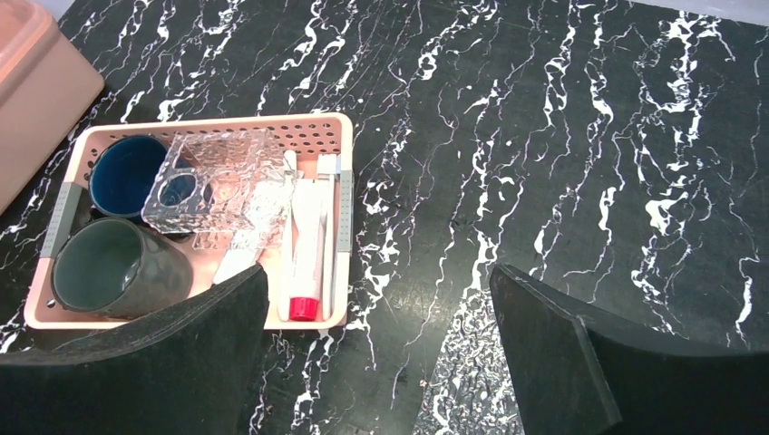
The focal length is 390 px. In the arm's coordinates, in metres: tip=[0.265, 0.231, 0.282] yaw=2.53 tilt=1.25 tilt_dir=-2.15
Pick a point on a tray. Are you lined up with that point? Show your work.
Tray: at (316, 133)
Where the gripper would land if it went straight down: (404, 335)
Gap right in the picture ≈ -0.083 m
Gap up in the picture ≈ 0.202 m
Picture right, in the arm's axes = (cos(yaw), sin(yaw)) = (cos(2.53), sin(2.53)) = (-0.819, 0.574)
Picture up, in the arm's axes = (-sin(yaw), cos(yaw)) = (-0.574, -0.819)
Move = gap right · picture right + gap up · picture up = -0.083 · (-0.819, 0.574) + 0.202 · (-0.574, -0.819) = (-0.048, -0.213) m
Goal = tip + move = (0.265, 0.231) + (-0.048, -0.213) = (0.217, 0.018) m
Length of the move = √((-0.048)² + (-0.213)²) = 0.218 m
Lined up (within 0.02 m)? 0.218 ≥ 0.02, so no
